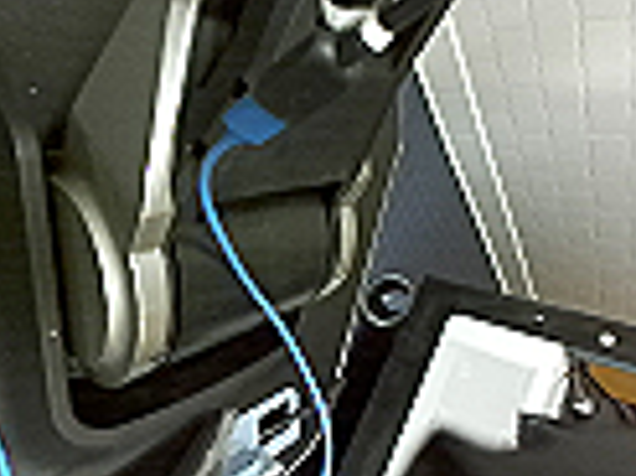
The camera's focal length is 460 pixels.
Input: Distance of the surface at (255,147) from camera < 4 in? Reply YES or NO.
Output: NO.
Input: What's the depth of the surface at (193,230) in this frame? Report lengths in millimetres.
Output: About 220 mm.
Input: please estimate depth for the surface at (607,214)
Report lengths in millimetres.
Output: About 1394 mm.
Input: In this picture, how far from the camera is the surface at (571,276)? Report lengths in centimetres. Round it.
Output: About 180 cm.
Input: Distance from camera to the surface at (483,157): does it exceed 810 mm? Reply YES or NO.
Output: YES.
